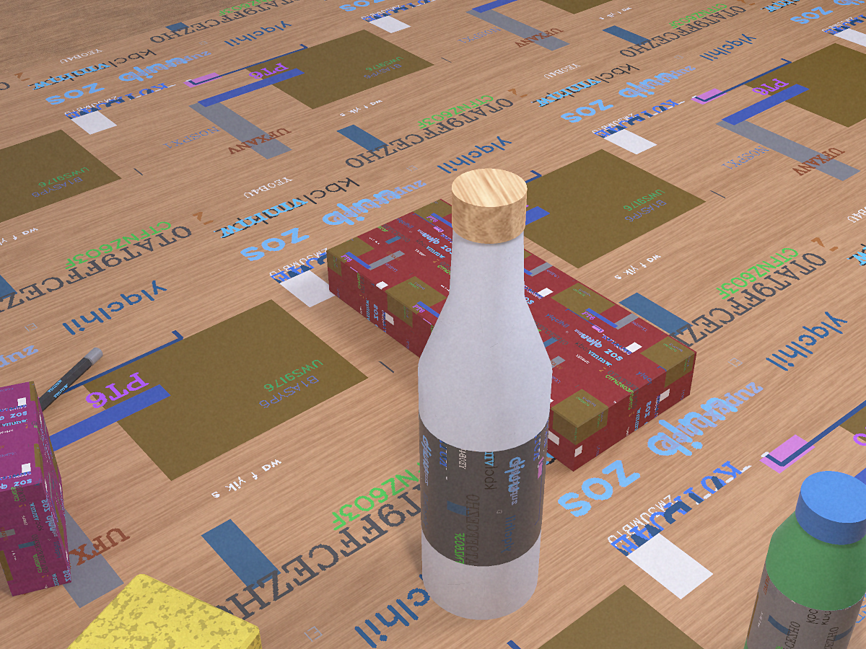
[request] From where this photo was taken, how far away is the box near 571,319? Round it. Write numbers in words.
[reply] Seventy-one centimetres.
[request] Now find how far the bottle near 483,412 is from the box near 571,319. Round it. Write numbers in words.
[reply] Twenty-three centimetres.
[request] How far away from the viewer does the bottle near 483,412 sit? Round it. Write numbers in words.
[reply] Forty-nine centimetres.
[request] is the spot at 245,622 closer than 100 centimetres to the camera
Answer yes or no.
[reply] Yes.
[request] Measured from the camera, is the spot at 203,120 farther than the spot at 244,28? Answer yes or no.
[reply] No.
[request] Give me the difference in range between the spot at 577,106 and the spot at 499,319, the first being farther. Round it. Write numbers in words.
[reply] Fifty-four centimetres.
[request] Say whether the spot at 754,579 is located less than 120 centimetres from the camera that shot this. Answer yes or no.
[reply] Yes.
